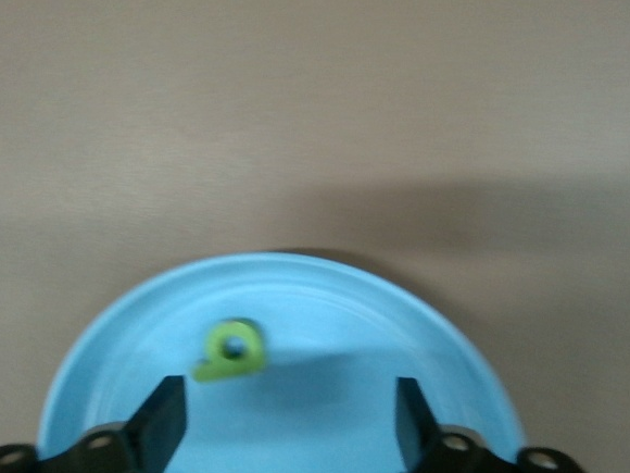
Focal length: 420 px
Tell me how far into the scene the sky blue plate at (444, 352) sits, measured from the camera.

Around 0.165 m

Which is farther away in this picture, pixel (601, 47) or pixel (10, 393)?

Pixel (10, 393)

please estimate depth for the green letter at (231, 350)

Around 0.184 m

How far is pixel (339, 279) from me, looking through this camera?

Around 0.164 m

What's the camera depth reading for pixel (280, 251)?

Around 0.185 m

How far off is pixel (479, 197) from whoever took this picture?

Around 0.176 m

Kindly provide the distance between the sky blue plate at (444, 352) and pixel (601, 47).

Around 0.136 m

